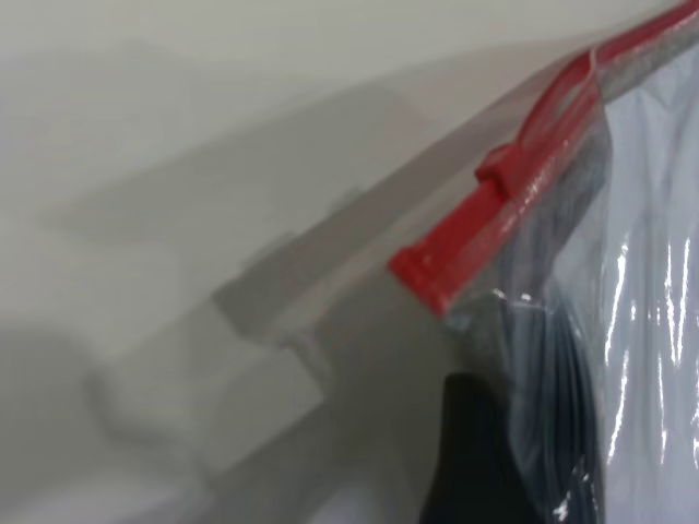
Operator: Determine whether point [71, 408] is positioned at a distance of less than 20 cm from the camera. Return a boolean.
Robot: True
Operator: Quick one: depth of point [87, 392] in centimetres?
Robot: 11.5
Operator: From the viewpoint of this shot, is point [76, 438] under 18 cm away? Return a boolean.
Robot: True
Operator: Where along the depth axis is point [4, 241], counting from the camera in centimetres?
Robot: 11.1
